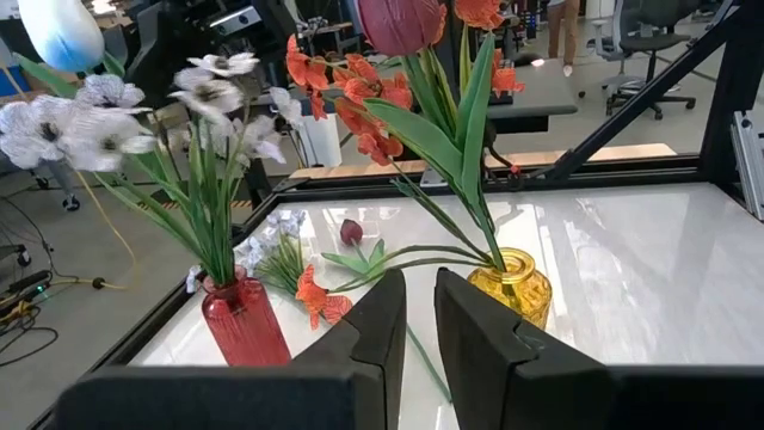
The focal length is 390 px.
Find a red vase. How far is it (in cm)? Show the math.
Location: (236, 309)
Edge pixels: (217, 339), (274, 316)
Size in pixels = sqrt((274 - 217)^2 + (339 - 316)^2) = 61 px
True size ≈ 4.8 cm
Depth = focal length * true size / size in pixels = 390 * 4.8 / 61 = 30.7 cm
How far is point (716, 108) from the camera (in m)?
0.529
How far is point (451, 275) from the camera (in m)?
0.101
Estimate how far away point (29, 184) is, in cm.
382.8
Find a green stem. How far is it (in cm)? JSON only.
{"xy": [414, 339], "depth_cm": 39.0}
